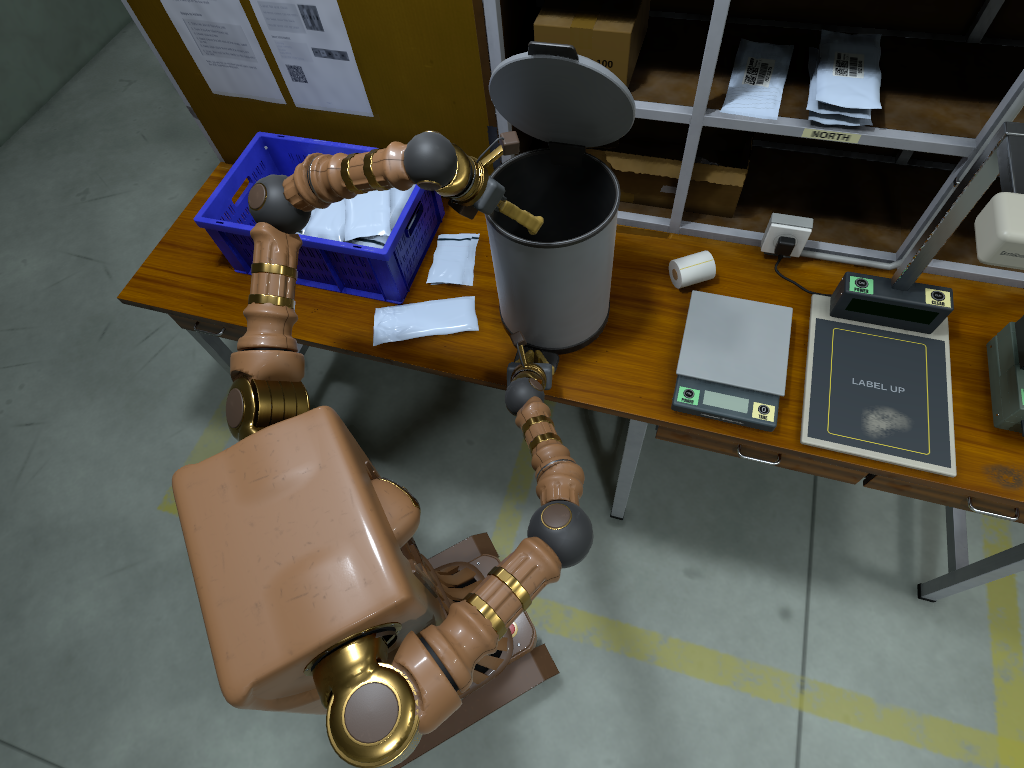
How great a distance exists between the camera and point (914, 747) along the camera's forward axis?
1.599 metres

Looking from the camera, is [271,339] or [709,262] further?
[709,262]

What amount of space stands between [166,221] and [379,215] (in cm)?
211.5

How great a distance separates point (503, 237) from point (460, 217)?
0.539 m

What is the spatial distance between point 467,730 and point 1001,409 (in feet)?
5.012

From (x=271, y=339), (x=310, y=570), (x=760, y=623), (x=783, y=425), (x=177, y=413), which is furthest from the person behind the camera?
(x=177, y=413)

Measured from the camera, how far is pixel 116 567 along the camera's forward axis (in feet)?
6.658

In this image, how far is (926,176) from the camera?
1.449 metres

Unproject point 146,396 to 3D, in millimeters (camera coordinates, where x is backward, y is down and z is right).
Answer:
(-2371, 50, -1456)

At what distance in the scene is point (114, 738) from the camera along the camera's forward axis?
1.768 metres

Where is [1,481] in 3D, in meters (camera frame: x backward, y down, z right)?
(-2.232, 0.366, -1.915)

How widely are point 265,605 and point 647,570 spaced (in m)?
1.418

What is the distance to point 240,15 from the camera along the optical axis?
50.35 inches

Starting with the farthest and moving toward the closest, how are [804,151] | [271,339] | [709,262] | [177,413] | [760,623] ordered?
[177,413]
[760,623]
[804,151]
[709,262]
[271,339]

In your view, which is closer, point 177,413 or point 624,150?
point 624,150

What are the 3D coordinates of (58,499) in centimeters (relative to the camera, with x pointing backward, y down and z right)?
(-217.6, 42.2, -165.8)

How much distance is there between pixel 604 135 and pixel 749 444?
2.142ft

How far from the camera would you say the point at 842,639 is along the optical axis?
1.741m

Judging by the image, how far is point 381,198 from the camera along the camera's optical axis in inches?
52.79

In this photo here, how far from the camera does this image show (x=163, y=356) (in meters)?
2.463

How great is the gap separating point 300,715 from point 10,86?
144.98 inches

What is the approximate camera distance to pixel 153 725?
177.7 centimetres

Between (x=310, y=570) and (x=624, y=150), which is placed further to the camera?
(x=624, y=150)
